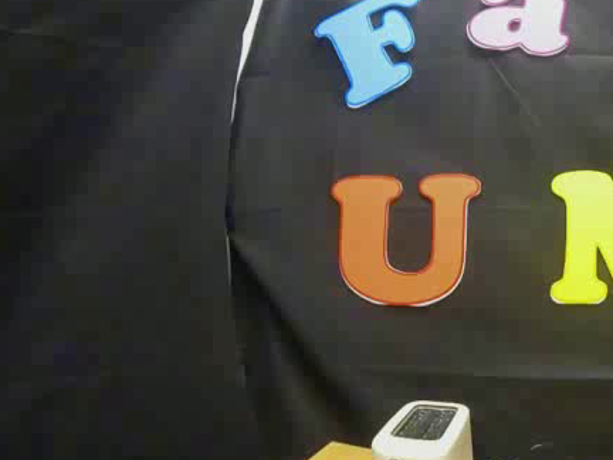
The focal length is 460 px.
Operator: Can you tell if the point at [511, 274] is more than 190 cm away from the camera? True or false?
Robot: False.
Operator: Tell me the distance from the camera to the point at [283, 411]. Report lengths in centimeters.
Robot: 97.7 cm or so.
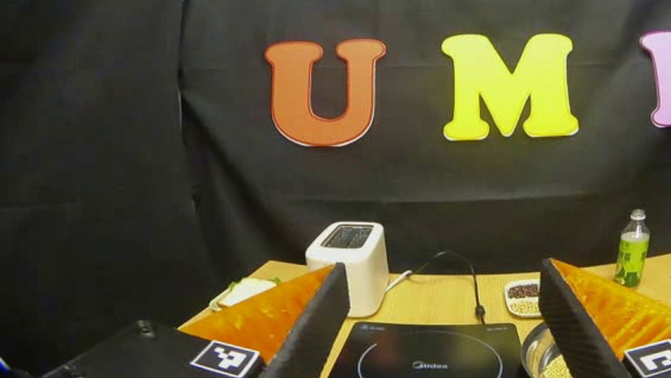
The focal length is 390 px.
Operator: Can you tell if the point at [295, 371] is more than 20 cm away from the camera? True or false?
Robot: False.
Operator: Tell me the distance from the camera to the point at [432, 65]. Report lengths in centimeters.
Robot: 86.4 cm or so.
